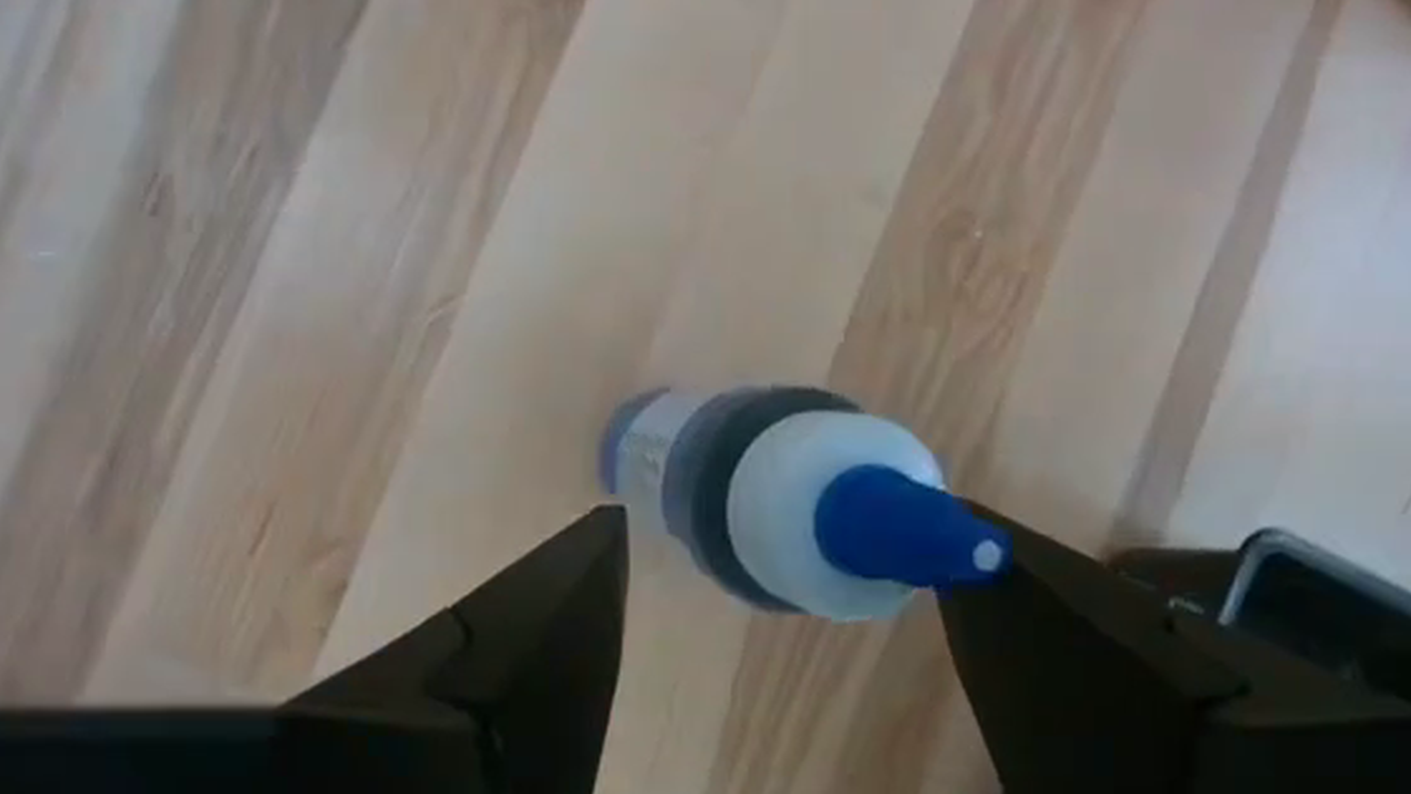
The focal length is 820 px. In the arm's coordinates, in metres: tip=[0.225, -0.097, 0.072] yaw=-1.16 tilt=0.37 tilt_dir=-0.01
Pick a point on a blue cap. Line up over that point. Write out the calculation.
Blue cap: pixel (888, 525)
Where the gripper would land: (791, 533)
Offset right in the image ≈ 0.005 m
Offset up in the image ≈ 0.004 m
Image right, in the arm's axes = (cos(yaw), sin(yaw)) = (cos(-1.16), sin(-1.16)) = (0.399, -0.917)
Image up, in the arm's axes = (-sin(yaw), cos(yaw)) = (0.917, 0.399)
Move = offset right × image right + offset up × image up = 0.005 × (0.399, -0.917) + 0.004 × (0.917, 0.399) = (0.006, -0.003) m
New position = tip + move = (0.225, -0.097) + (0.006, -0.003) = (0.231, -0.100) m
Length of the move = √(0.006² + (-0.003)²) = 0.007 m
Lined up already (within 0.02 m)? 0.007 < 0.02, so yes
